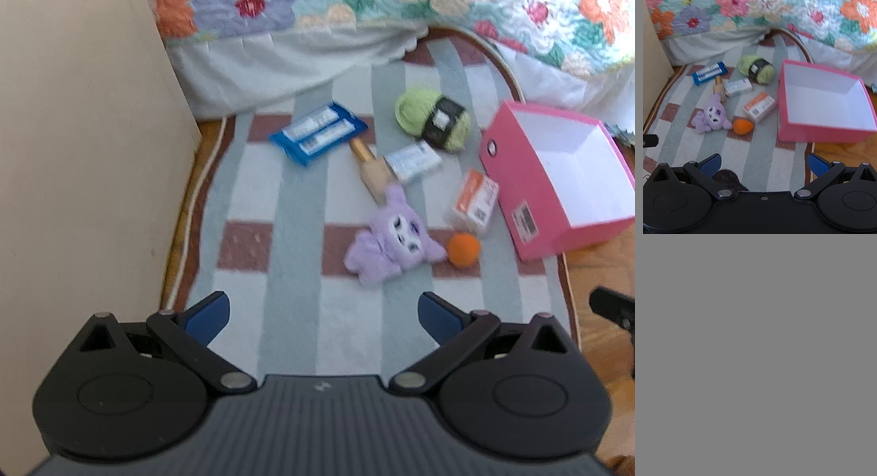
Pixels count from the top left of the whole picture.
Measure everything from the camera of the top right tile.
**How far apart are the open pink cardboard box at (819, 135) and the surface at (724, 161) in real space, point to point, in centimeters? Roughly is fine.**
25 cm

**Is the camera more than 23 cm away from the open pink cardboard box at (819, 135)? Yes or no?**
Yes

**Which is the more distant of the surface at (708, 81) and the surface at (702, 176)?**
The surface at (708, 81)

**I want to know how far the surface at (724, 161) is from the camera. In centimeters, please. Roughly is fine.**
32 cm

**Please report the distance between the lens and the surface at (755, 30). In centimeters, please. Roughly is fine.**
46 cm

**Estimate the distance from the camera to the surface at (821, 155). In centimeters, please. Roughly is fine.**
34 cm

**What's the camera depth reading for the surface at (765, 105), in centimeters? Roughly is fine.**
37 cm

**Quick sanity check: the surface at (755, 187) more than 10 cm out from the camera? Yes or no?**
Yes

